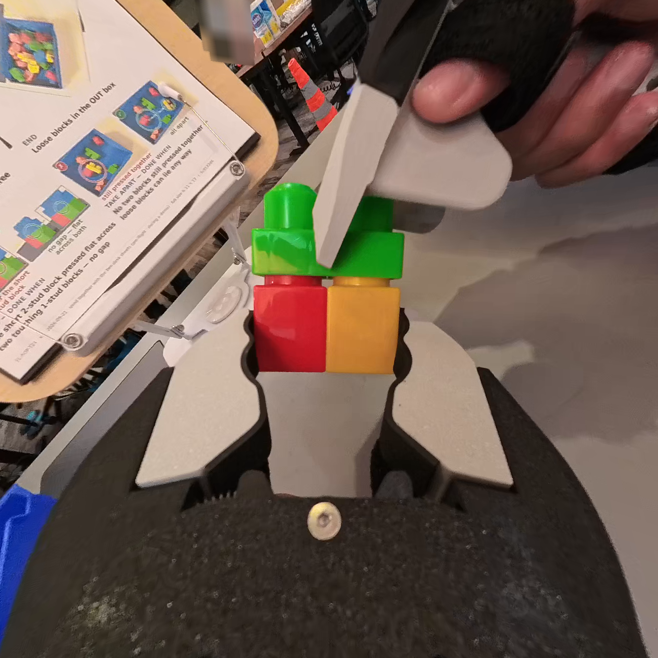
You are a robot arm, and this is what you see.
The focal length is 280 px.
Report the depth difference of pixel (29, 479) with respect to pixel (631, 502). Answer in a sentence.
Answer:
Relative to pixel (631, 502), pixel (29, 479) is further back by 31.0 cm.
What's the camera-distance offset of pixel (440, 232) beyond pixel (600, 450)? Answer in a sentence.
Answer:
Behind pixel (600, 450), at a greater camera distance, sits pixel (440, 232), by 12.9 cm.
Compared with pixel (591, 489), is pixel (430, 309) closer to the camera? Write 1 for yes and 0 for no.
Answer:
0
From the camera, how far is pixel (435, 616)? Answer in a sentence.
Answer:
Pixel (435, 616) sits 3.9 cm from the camera.
